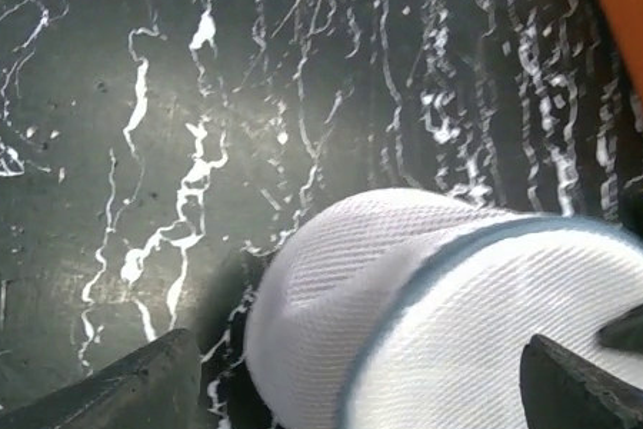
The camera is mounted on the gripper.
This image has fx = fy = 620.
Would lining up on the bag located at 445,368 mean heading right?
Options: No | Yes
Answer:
Yes
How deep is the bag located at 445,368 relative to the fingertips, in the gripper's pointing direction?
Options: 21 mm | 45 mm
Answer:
45 mm
